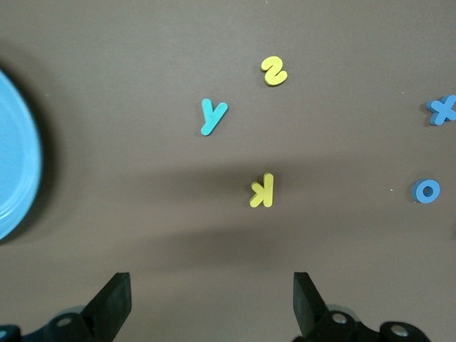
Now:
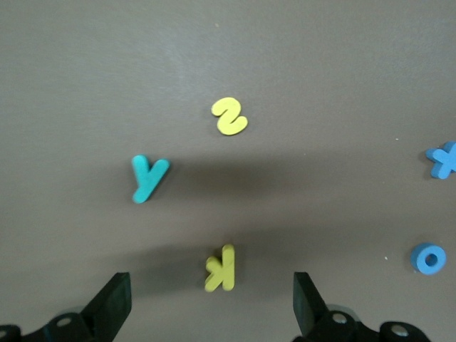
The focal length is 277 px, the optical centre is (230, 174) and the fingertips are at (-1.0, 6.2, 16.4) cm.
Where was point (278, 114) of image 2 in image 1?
[310, 70]
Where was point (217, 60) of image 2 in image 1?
[266, 28]
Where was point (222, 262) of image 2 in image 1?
[263, 185]
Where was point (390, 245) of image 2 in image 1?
[395, 179]
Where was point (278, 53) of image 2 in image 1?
[312, 24]
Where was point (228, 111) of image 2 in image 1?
[273, 67]
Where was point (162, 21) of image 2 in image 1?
out of view
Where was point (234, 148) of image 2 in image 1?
[276, 95]
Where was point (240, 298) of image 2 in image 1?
[276, 215]
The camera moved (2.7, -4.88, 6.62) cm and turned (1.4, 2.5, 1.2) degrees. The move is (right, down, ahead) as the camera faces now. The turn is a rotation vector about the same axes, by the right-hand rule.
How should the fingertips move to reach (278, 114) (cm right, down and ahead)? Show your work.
Same point in image 1: (310, 70)
Lens distortion: small
With the camera's turn undone = (310, 70) rotated by (-1.4, -2.5, -1.2) degrees = (294, 77)
Parallax in y = 77 - 114 = -37 px
Pixels from centre = 77 - 174 = -97 px
Depth = (focal length × move down - pixels from centre × move ahead) / parallax = (277 × (-4.88) - (-97) × 6.62) / (-37) = (-1351.76 - (-642.14)) / (-37) = -709.62 / (-37) = 19.2 cm
Right of the camera = (x - centre x) × depth / focal length = (278 - 230) × 19.2 / 277 = 3.3 cm
Down from the camera = (y - centre y) × depth / focal length = (114 - 174) × 19.2 / 277 = -4.2 cm
Offset = (right, down, depth) - fingertips = (3.3, -4.2, 19.2) - (-1.0, 6.2, 16.4) = (4.3, -10.4, 2.8) cm
Between the fingers? no
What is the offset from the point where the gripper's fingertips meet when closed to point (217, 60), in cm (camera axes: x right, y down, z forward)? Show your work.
Same point in image 1: (266, 28)
Lens distortion: small
With the camera's turn undone = (266, 28) rotated by (-1.4, -2.5, -1.2) degrees = (250, 37)
Parallax in x = 250 - 217 = 33 px
Pixels from centre = 250 - 230 = 20 px
Depth = (focal length × move right - pixels from centre × move ahead) / parallax = (277 × 2.7 - 20 × 6.62) / 33 = (747.9 - 132.4) / 33 = 615.5 / 33 = 18.7 cm
Right of the camera = (x - centre x) × depth / focal length = (217 - 230) × 18.7 / 277 = -0.9 cm
Down from the camera = (y - centre y) × depth / focal length = (60 - 174) × 18.7 / 277 = -7.7 cm
Offset = (right, down, depth) - fingertips = (-0.9, -7.7, 18.7) - (-1.0, 6.2, 16.4) = (0.1, -13.9, 2.3) cm
Between the fingers? no
